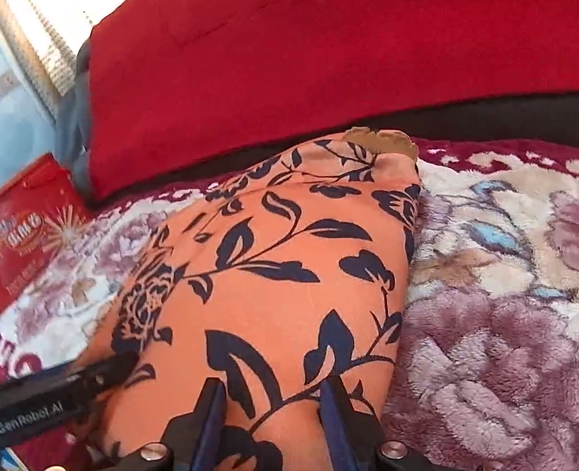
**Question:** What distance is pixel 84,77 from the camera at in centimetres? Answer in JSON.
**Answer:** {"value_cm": 72.9}

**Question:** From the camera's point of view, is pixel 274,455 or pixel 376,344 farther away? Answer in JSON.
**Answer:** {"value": "pixel 376,344"}

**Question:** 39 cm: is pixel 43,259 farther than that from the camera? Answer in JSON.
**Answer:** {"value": true}

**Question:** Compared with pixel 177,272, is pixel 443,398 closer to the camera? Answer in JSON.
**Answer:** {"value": true}

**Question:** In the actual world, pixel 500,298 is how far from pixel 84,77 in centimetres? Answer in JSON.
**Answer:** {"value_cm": 99.0}

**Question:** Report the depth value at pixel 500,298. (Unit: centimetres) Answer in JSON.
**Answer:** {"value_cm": 17.5}

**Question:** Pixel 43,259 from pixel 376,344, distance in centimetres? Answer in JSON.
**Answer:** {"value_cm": 66.4}

